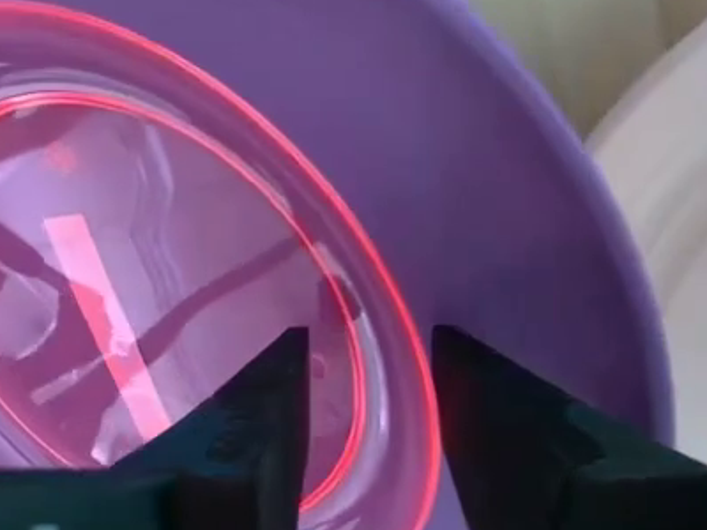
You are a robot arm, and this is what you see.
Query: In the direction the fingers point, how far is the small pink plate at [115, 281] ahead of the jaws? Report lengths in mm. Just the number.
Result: 22
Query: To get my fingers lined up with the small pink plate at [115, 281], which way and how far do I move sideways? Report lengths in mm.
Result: 57 to the left
